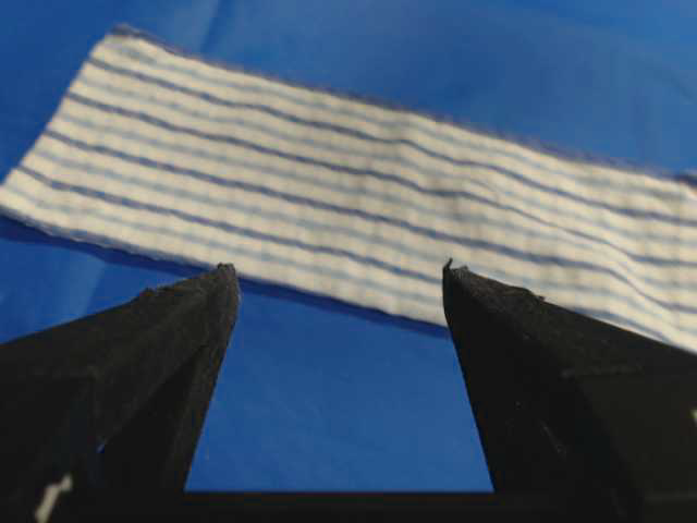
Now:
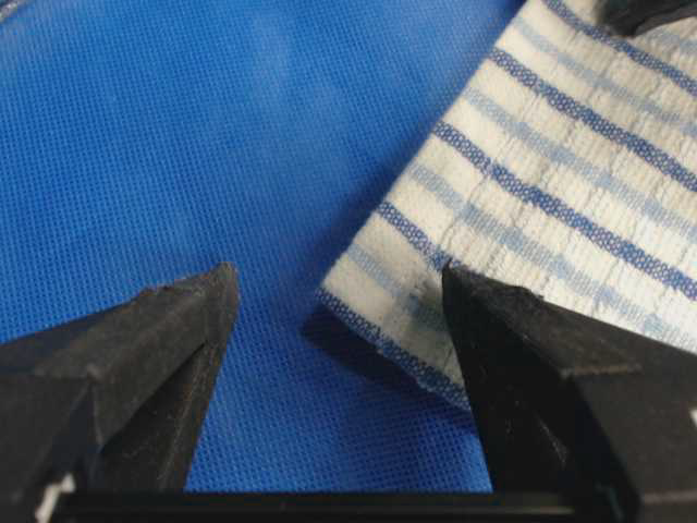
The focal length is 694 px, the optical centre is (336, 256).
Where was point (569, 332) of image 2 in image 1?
on the gripper
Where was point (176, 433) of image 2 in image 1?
on the gripper
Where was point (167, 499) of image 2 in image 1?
on the gripper
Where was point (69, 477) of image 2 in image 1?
on the gripper
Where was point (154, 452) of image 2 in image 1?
on the gripper
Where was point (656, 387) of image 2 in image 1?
on the gripper
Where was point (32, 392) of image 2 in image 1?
on the gripper
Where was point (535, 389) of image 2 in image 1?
on the gripper
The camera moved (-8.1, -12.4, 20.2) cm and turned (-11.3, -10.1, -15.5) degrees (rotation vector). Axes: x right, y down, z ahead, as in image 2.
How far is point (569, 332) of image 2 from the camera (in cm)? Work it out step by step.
Same point in image 1: it moves with the camera, so can't triangulate
Estimated depth ≈ 11.1 cm
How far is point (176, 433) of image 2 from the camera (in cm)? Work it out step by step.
Same point in image 1: it moves with the camera, so can't triangulate
Estimated depth ≈ 13.0 cm
